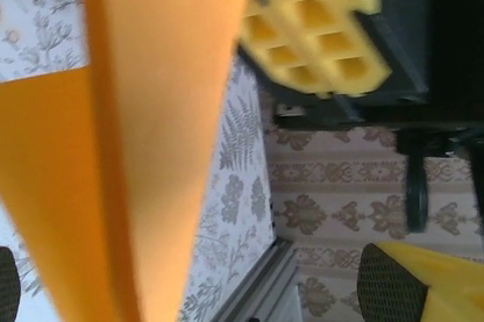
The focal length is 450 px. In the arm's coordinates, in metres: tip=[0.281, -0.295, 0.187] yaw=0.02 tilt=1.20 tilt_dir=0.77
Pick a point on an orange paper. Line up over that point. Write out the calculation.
Orange paper: at (129, 209)
Going straight down, the gripper lands at: (143, 262)
Offset right in the image: about -0.009 m
Offset up in the image: about 0.011 m
Image right, in the arm's axes = (cos(yaw), sin(yaw)) = (cos(0.02), sin(0.02)) = (1.000, 0.020)
Image up, in the arm's axes = (-sin(yaw), cos(yaw)) = (-0.020, 1.000)
Move = offset right * image right + offset up * image up = -0.009 * (1.000, 0.020) + 0.011 * (-0.020, 1.000) = (-0.009, 0.011) m
Goal = tip + move = (0.281, -0.295) + (-0.009, 0.011) = (0.272, -0.284) m
Length of the move = sqrt((-0.009)^2 + 0.011^2) = 0.014 m
Lined up before the move (within 0.02 m)? 0.014 < 0.02, so yes
